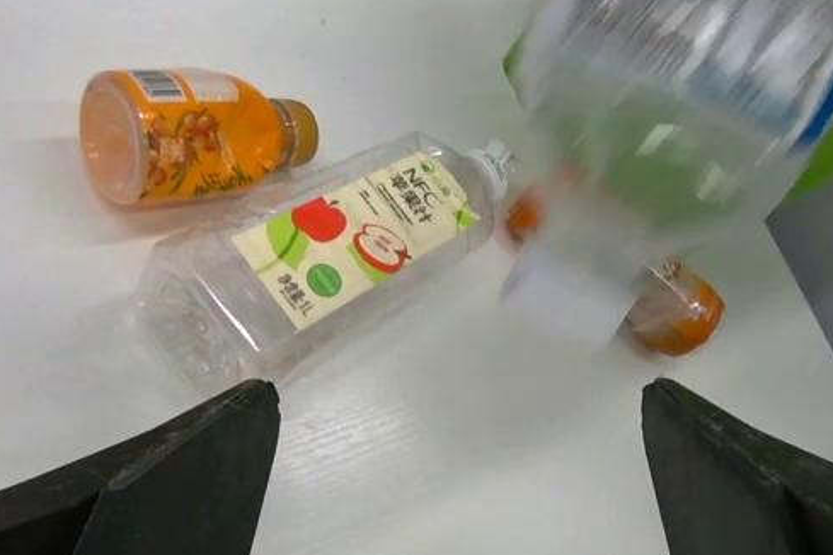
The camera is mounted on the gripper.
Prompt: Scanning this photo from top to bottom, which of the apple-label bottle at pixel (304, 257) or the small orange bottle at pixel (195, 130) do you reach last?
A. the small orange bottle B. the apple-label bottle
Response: B. the apple-label bottle

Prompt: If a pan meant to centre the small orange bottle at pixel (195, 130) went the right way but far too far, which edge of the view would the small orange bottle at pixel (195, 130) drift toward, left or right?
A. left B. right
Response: B. right

